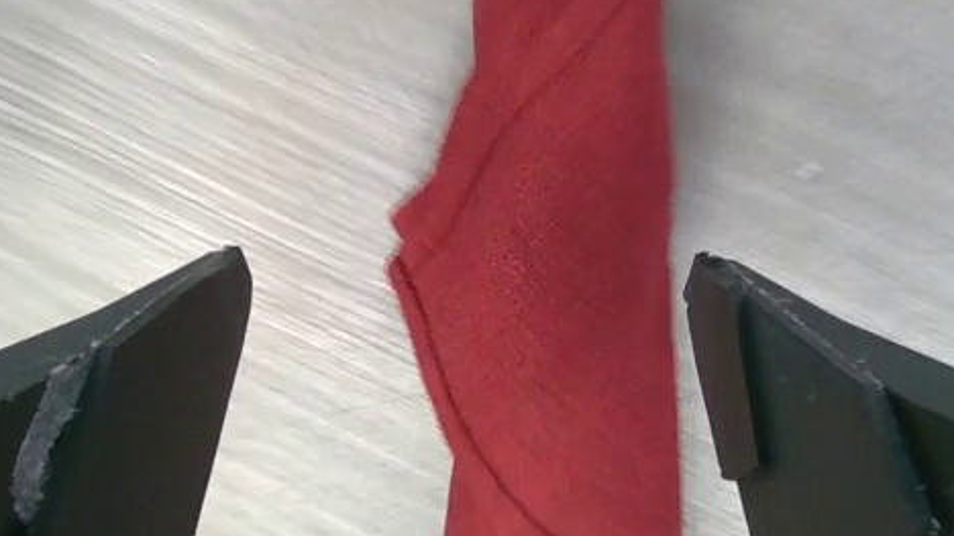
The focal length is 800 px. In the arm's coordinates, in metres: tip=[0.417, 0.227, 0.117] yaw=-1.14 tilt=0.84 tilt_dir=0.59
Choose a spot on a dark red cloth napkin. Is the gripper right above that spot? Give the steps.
Dark red cloth napkin: at (528, 274)
Where the gripper would land: (519, 238)
Gap right in the picture ≈ 0.002 m
Gap up in the picture ≈ -0.010 m
Picture right, in the arm's axes = (cos(yaw), sin(yaw)) = (cos(-1.14), sin(-1.14)) = (0.418, -0.909)
Picture up, in the arm's axes = (-sin(yaw), cos(yaw)) = (0.909, 0.418)
Move = gap right · picture right + gap up · picture up = 0.002 · (0.418, -0.909) + (-0.010) · (0.909, 0.418) = (-0.008, -0.006) m
New position = tip + move = (0.417, 0.227) + (-0.008, -0.006) = (0.409, 0.221) m
Distance to move = √((-0.008)² + (-0.006)²) = 0.010 m
Lined up (within 0.02 m)? 0.010 < 0.02, so yes
